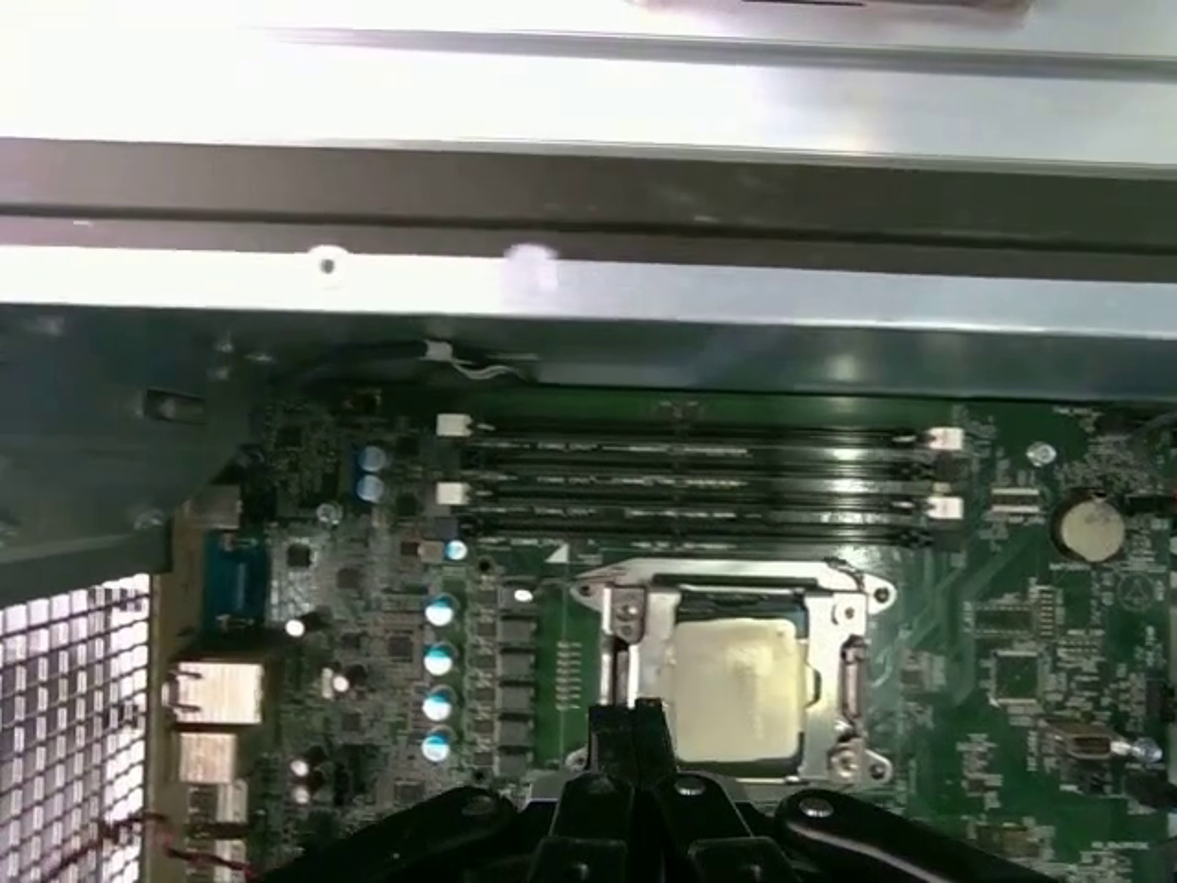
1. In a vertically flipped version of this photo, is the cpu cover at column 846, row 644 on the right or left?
right
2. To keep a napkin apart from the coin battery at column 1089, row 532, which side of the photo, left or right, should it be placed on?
left
